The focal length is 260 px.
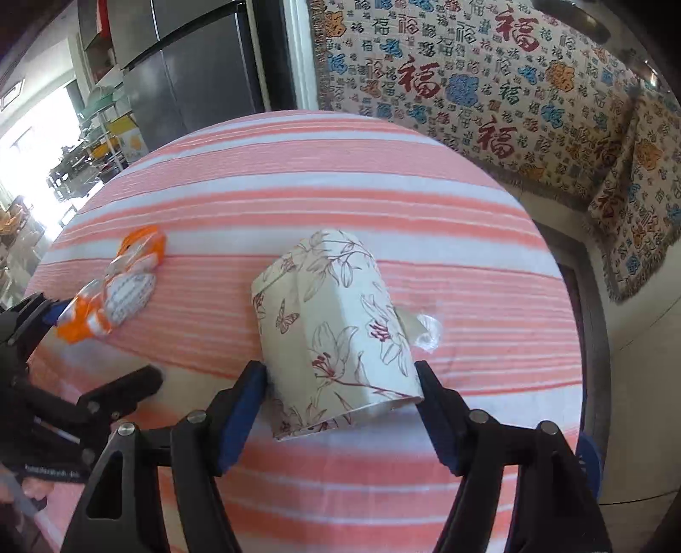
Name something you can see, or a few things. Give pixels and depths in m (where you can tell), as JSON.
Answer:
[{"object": "cream floral paper bag", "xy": [340, 336], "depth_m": 0.092}, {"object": "dark fridge", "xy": [192, 73]}]

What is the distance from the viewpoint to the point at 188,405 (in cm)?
10.8

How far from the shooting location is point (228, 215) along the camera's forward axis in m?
0.188

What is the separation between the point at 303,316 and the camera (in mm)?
104

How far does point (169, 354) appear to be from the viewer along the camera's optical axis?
0.405ft

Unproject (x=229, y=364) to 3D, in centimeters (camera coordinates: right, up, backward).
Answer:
(-5.3, -3.7, -12.0)

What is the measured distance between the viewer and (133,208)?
21.9 cm

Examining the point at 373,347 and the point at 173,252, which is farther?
the point at 173,252

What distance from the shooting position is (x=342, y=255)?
0.377 feet

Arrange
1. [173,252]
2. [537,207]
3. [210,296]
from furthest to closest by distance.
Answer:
[537,207], [173,252], [210,296]

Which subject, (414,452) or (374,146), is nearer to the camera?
(414,452)

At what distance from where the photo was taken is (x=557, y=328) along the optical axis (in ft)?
0.376

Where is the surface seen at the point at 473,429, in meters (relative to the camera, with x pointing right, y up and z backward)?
(0.044, -0.043, -0.066)

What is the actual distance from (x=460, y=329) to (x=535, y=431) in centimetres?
6.8

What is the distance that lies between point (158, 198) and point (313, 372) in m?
0.260

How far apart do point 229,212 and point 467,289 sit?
18.0 centimetres

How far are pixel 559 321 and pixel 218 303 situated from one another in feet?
0.684

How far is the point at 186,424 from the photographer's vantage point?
0.219 feet
